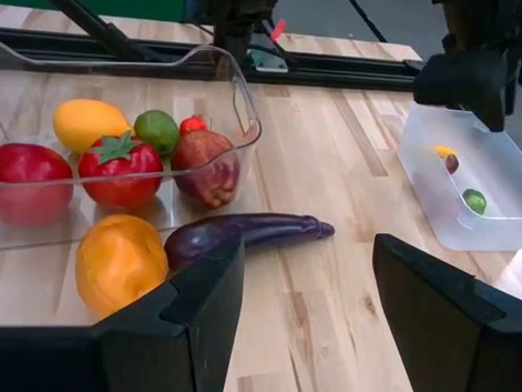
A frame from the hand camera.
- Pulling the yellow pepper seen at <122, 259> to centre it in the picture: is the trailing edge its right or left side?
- left
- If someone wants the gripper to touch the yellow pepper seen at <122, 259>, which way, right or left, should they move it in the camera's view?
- left
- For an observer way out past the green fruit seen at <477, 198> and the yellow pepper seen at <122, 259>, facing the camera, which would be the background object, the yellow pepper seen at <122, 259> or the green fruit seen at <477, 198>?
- the yellow pepper
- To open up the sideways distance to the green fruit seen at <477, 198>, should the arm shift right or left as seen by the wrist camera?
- left
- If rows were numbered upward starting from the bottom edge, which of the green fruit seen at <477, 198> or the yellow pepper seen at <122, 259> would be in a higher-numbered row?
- the green fruit
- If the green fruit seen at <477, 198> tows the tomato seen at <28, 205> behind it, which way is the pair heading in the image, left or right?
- right
